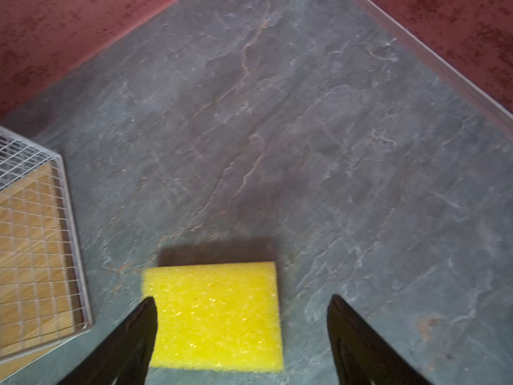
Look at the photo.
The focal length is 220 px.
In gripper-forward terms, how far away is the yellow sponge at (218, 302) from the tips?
48 millimetres
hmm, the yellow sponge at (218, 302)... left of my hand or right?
left
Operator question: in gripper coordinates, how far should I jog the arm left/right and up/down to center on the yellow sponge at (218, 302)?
14 millimetres left and 59 millimetres down
